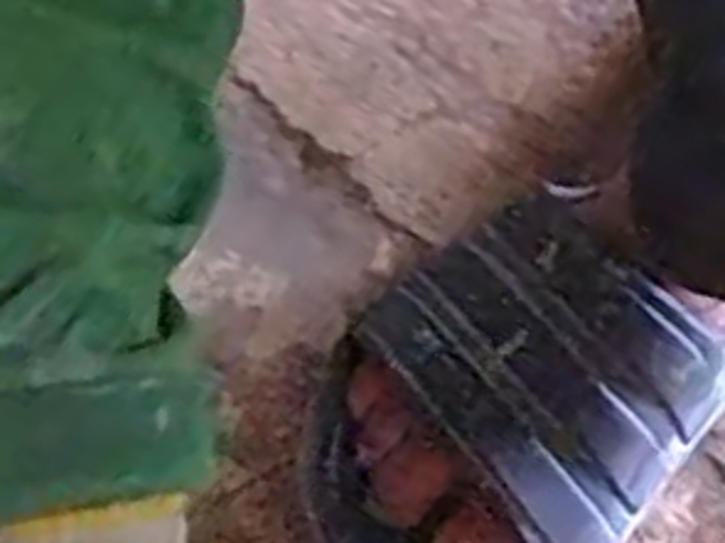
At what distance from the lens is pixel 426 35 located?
0.614 m

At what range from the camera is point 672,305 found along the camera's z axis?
439mm

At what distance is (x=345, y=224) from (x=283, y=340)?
0.059 m

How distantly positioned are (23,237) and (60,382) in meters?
0.031

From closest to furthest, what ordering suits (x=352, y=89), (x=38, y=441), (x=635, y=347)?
(x=38, y=441)
(x=635, y=347)
(x=352, y=89)

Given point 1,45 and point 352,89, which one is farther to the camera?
point 352,89

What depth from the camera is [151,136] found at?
304mm

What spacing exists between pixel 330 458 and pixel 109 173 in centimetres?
20.4

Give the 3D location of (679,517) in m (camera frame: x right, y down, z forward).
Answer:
(0.111, 0.086, 0.486)

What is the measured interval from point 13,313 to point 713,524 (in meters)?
0.293

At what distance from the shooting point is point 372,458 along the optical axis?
473 mm

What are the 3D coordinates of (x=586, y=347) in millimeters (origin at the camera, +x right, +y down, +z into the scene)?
(73, 25, 448)

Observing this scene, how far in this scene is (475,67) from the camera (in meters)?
0.605

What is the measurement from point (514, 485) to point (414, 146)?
7.13 inches

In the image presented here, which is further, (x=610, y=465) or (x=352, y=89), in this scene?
(x=352, y=89)

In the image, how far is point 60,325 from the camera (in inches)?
11.25

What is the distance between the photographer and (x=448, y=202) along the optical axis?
560mm

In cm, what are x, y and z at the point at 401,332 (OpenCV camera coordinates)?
(1.3, 2.1, 47.2)

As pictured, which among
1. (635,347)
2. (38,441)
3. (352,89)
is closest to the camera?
(38,441)

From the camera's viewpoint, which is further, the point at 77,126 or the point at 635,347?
the point at 635,347

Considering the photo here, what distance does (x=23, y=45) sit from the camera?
29.2 centimetres

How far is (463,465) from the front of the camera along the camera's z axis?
1.471 feet
